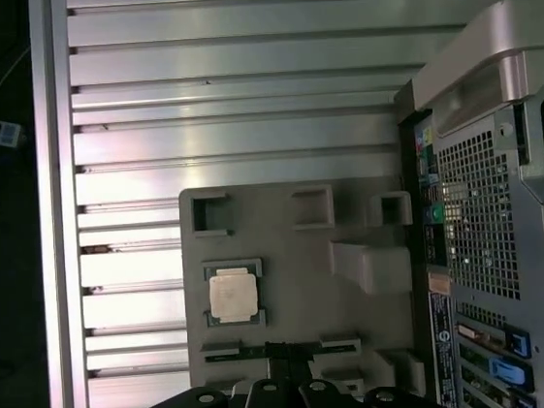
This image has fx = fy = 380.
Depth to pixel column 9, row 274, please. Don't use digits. one hundred twelve centimetres
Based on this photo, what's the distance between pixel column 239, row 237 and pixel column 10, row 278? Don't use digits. one hundred nine centimetres
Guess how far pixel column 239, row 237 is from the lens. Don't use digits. thirty-six centimetres
